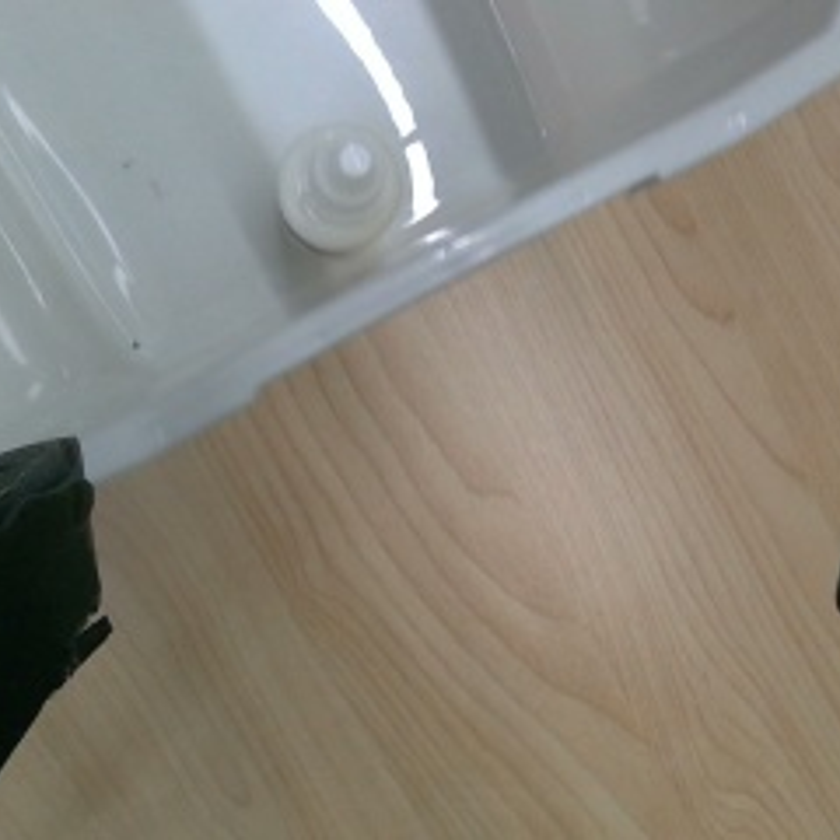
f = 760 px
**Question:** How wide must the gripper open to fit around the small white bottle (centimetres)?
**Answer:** 3.7

